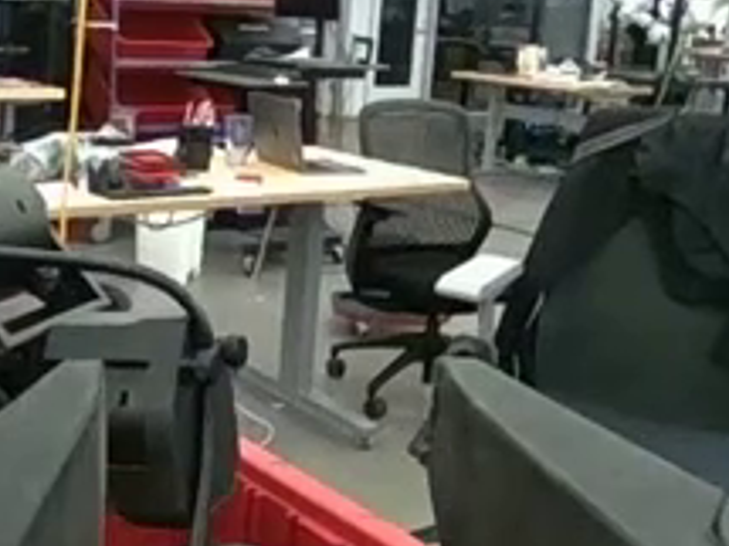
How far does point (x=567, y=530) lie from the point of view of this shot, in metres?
0.081 m
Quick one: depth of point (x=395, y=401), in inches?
132.8 in
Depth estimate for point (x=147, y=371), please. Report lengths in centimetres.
38.0 cm
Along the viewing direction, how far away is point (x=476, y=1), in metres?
5.725 m
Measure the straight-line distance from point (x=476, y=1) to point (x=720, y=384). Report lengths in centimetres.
410.6 cm
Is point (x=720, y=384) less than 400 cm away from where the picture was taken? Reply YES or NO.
YES
